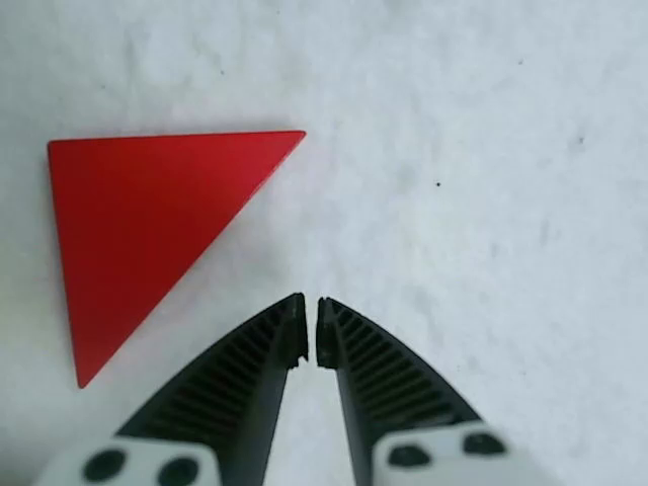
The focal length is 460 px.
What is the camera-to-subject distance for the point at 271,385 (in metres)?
0.103

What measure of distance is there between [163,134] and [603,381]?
0.171 m

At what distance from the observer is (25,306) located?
0.132 meters

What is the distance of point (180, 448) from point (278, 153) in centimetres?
8.3

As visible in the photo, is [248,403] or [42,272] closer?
[248,403]

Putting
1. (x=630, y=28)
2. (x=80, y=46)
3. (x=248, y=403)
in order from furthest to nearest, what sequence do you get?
(x=630, y=28) → (x=80, y=46) → (x=248, y=403)

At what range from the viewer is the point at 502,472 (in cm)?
7.0

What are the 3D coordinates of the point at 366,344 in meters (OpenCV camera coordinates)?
(0.007, 0.024, 0.107)

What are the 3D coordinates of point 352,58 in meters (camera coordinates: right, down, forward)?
(0.006, -0.056, 0.139)

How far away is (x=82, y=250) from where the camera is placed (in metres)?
0.127

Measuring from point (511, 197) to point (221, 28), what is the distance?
0.105m

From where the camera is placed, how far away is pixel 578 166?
154mm

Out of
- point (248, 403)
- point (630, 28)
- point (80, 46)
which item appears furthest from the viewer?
point (630, 28)

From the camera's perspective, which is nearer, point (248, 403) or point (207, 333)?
point (248, 403)

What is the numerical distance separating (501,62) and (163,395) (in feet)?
0.446

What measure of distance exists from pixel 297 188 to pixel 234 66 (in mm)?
40

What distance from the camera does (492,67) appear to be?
14.6 centimetres

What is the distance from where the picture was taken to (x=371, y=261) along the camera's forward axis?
14.7 centimetres

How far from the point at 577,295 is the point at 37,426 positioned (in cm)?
17.9

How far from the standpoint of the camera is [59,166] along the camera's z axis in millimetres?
123

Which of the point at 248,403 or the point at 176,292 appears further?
the point at 176,292

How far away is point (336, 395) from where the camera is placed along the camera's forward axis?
15.0cm

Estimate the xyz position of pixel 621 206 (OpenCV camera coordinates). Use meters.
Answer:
(0.099, -0.013, 0.158)
